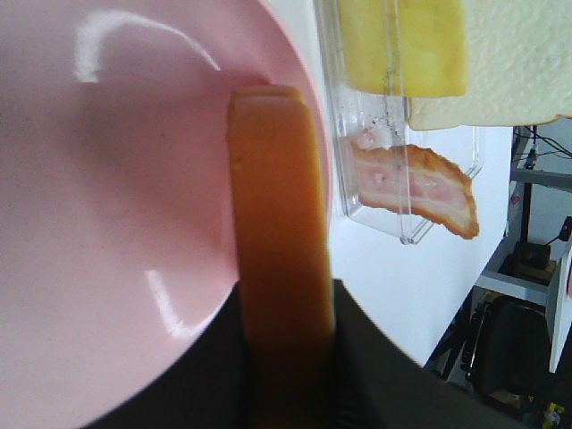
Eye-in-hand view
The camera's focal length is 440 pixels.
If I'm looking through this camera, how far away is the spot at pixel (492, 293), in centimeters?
Seen from the camera, the spot at pixel (492, 293) lies at a depth of 166.0 cm.
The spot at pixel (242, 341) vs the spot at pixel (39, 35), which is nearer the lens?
Between the spot at pixel (242, 341) and the spot at pixel (39, 35), the one that comes first in depth is the spot at pixel (242, 341).
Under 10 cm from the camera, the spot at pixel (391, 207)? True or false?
False.
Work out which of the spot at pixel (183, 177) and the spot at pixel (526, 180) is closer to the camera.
Checking the spot at pixel (183, 177) against the spot at pixel (526, 180), the one with less depth is the spot at pixel (183, 177).
